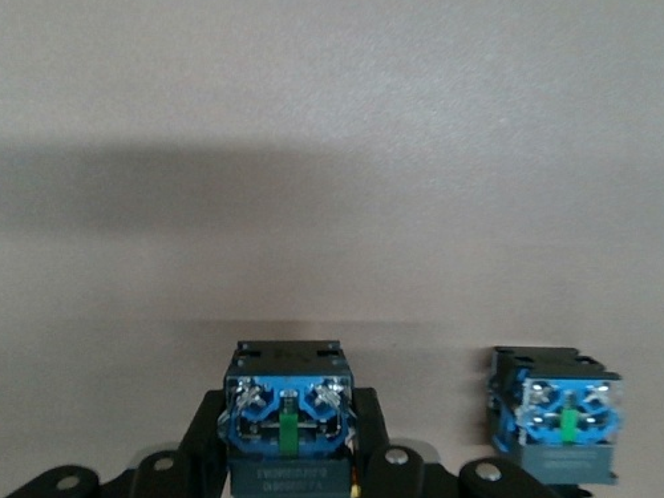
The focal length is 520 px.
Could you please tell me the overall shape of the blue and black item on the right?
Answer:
It is roughly box-shaped.
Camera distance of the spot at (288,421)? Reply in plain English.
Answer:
It's 134 mm away.
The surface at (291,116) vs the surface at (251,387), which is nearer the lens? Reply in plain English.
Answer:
That would be the surface at (251,387).
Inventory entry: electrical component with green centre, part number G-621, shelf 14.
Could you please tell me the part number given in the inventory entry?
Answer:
The part number is G-621.
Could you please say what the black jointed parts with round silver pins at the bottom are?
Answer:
The gripper's fingers
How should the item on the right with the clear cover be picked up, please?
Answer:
Gently, by its sides
